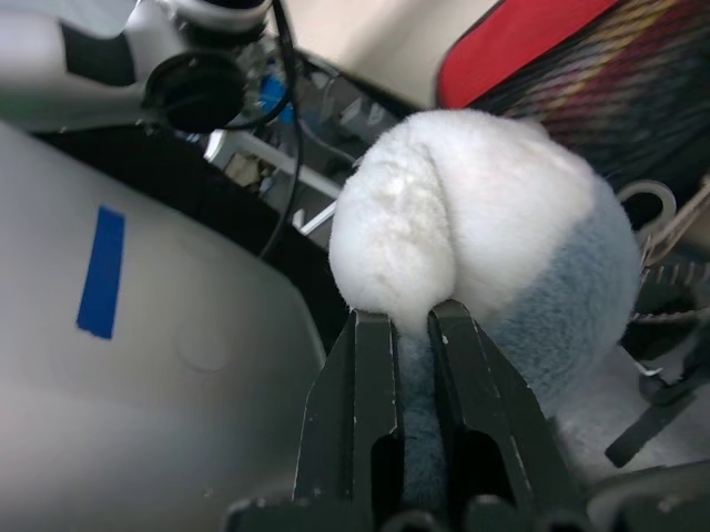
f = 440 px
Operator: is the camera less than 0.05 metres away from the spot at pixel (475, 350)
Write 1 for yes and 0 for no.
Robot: 0
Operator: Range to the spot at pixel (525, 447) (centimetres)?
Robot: 6.0
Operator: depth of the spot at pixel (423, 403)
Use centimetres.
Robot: 8.0
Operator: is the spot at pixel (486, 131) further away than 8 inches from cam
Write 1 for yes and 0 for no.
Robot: 0
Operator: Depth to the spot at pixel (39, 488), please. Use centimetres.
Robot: 12.9
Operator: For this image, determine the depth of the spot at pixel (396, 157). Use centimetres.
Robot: 10.2
